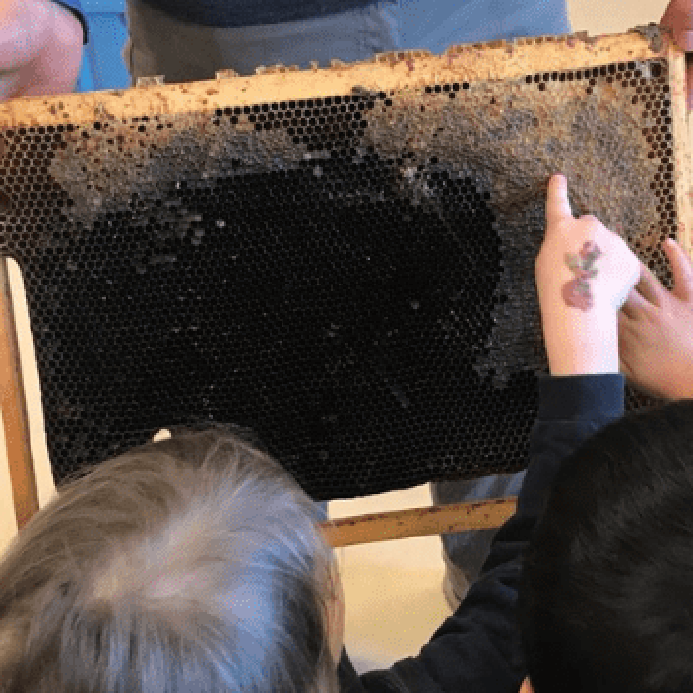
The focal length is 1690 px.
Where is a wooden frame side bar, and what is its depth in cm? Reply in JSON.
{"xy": [4, 337], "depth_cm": 86.7}
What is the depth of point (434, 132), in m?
0.87
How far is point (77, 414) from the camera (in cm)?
89.1
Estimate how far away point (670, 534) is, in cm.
64.1
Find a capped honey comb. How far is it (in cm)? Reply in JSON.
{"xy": [325, 247], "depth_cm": 88.5}
